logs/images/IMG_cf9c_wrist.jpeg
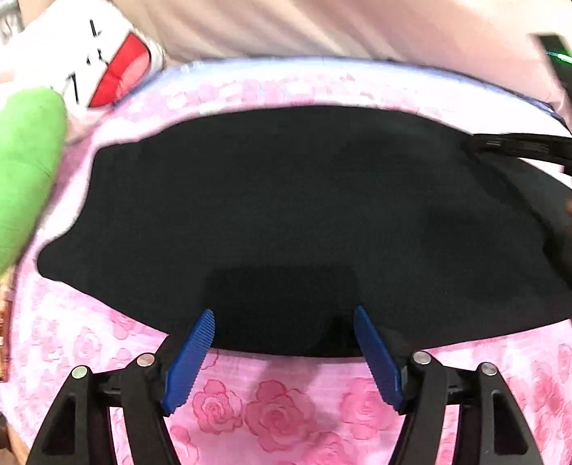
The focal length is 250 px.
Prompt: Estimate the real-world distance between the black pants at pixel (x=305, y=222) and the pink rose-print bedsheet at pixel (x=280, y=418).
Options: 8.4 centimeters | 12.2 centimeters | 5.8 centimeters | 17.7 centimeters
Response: 12.2 centimeters

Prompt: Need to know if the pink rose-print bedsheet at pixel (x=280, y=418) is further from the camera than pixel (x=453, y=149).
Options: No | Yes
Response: No

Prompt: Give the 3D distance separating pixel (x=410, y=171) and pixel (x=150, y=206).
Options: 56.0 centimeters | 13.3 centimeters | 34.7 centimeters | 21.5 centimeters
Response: 21.5 centimeters

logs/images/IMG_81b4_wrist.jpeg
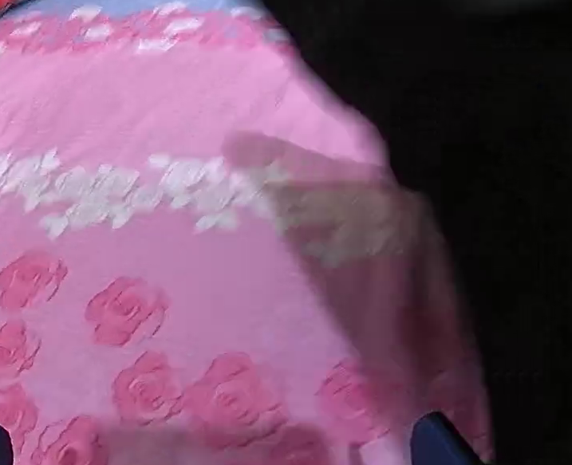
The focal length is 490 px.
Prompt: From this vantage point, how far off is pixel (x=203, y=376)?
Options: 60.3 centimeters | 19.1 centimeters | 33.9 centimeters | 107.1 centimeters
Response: 19.1 centimeters

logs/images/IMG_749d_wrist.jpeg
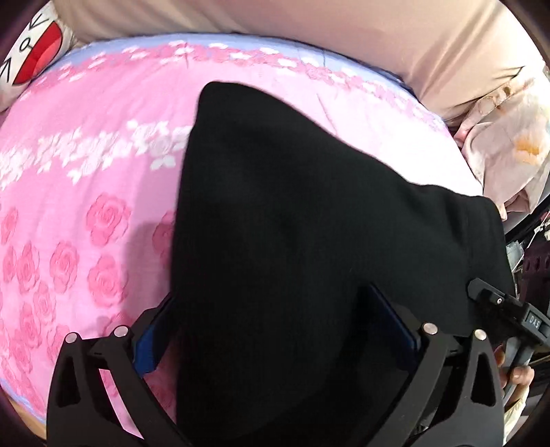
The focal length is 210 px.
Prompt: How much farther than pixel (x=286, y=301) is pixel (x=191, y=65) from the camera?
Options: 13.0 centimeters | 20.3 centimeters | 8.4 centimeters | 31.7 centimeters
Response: 13.0 centimeters

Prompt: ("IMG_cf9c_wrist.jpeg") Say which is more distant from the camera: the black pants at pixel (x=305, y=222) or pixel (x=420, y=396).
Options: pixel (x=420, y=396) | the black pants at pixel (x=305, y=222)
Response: the black pants at pixel (x=305, y=222)

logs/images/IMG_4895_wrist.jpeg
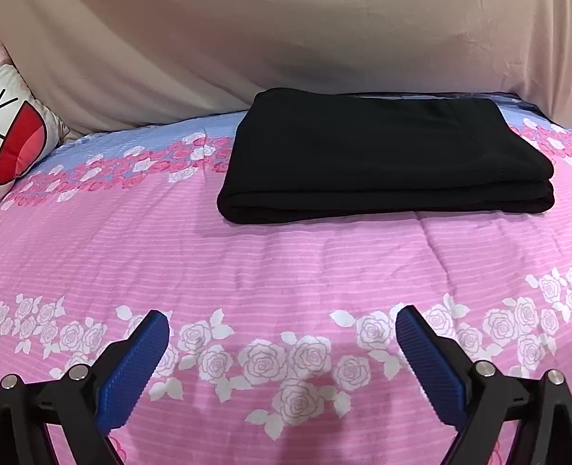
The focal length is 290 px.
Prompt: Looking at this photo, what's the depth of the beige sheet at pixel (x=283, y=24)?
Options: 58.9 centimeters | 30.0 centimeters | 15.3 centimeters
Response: 30.0 centimeters

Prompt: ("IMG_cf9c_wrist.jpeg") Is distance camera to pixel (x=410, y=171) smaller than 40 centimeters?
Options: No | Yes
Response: Yes

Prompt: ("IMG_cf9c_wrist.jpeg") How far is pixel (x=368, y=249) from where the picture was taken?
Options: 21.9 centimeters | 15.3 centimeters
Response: 15.3 centimeters

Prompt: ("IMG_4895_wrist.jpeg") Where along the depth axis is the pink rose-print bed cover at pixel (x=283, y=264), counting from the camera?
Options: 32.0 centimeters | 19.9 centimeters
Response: 19.9 centimeters

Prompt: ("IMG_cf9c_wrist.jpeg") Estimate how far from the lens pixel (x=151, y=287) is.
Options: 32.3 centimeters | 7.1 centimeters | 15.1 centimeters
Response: 15.1 centimeters

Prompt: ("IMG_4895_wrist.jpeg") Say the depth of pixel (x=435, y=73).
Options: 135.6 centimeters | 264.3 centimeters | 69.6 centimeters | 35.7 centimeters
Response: 35.7 centimeters

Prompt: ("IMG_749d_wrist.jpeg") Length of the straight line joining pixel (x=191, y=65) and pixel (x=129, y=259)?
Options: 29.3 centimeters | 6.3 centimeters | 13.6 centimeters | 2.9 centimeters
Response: 29.3 centimeters

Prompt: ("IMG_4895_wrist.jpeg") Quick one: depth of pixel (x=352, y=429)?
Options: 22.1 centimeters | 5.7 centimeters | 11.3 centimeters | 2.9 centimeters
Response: 11.3 centimeters

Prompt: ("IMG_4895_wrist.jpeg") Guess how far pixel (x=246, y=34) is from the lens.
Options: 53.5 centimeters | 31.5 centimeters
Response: 31.5 centimeters

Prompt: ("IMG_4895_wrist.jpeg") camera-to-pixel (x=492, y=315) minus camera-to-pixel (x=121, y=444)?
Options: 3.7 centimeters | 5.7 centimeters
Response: 3.7 centimeters

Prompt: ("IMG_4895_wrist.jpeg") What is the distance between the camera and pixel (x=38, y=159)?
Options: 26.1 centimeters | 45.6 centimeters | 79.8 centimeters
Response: 45.6 centimeters

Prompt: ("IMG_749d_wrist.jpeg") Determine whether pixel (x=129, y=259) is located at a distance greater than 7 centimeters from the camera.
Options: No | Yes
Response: Yes

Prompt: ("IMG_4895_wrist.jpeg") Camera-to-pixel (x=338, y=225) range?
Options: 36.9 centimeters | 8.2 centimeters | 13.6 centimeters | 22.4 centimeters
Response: 22.4 centimeters

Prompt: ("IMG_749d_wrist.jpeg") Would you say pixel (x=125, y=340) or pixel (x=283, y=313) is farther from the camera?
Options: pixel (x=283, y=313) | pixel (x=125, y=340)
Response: pixel (x=283, y=313)

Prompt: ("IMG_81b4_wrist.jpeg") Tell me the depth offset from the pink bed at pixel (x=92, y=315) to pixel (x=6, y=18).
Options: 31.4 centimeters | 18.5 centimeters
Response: 31.4 centimeters

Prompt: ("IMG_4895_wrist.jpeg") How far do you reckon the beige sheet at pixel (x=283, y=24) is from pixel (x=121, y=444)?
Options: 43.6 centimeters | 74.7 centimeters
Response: 43.6 centimeters

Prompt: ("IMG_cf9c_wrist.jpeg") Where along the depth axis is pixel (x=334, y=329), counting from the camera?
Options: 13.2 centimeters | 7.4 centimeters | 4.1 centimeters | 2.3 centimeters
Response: 13.2 centimeters

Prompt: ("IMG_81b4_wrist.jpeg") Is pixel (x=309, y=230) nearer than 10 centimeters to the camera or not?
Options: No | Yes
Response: No

